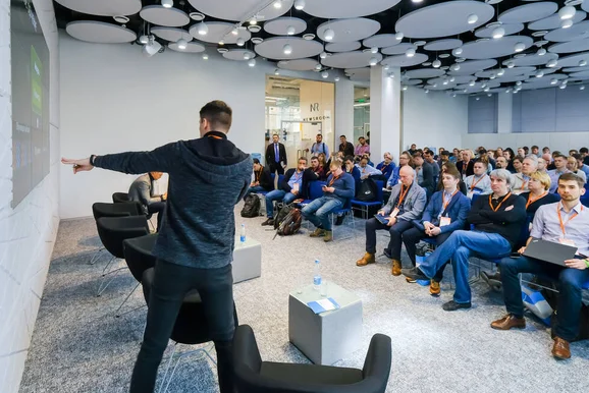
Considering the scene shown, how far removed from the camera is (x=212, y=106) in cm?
174

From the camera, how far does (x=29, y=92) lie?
2.81 metres

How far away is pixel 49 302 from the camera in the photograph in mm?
3461

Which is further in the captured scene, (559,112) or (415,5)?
(559,112)

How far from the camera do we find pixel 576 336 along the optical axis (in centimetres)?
269

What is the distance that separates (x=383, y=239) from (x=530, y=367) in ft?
11.0

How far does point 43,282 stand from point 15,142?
212 cm

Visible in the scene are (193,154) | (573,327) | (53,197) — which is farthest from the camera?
(53,197)

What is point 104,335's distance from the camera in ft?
9.47

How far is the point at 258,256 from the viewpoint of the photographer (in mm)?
4141

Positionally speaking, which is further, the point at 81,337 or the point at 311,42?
the point at 311,42

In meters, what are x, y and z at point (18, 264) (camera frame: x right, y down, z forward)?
(-1.81, 0.44, 2.38)

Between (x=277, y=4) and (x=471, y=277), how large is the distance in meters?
4.57

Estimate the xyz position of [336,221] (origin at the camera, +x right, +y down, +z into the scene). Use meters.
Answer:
(0.81, 0.48, 6.98)

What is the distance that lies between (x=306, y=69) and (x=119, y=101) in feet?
16.0

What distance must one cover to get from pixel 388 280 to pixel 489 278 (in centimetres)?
104

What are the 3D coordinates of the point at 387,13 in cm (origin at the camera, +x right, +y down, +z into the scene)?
(173, -340, 675)

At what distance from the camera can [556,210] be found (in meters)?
3.20

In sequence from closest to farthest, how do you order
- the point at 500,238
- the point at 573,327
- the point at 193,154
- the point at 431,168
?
the point at 193,154 → the point at 573,327 → the point at 500,238 → the point at 431,168

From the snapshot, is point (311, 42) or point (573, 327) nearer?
point (573, 327)

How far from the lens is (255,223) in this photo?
7.00 m

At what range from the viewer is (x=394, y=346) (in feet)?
9.07

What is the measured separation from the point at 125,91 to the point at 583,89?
1659cm
